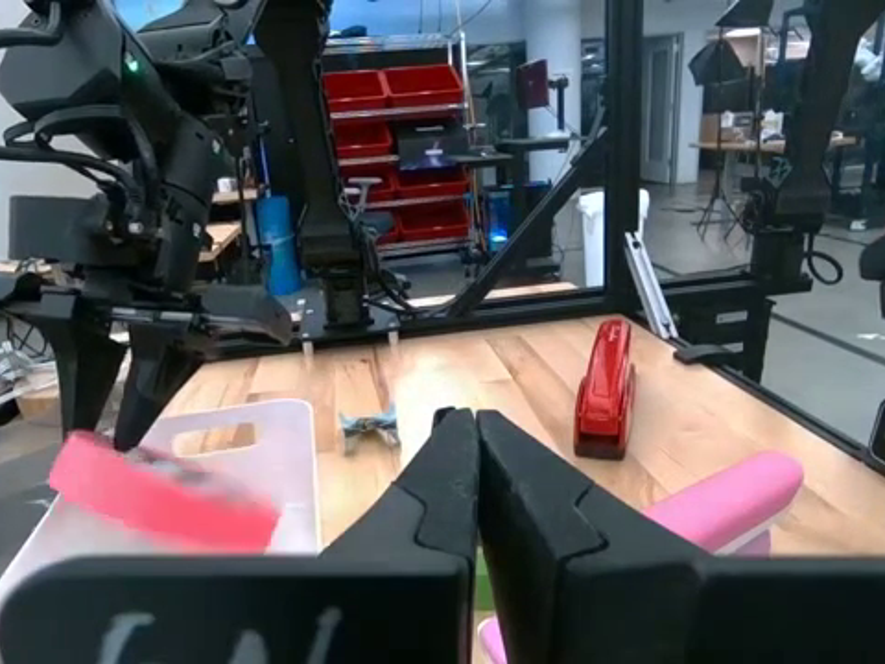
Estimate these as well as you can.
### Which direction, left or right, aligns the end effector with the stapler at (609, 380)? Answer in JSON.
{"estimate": "right"}

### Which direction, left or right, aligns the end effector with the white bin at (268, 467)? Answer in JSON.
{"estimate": "left"}

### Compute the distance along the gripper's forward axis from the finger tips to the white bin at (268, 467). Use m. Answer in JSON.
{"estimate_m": 0.263}

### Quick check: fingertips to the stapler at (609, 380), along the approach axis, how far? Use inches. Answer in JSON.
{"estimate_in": 13.8}

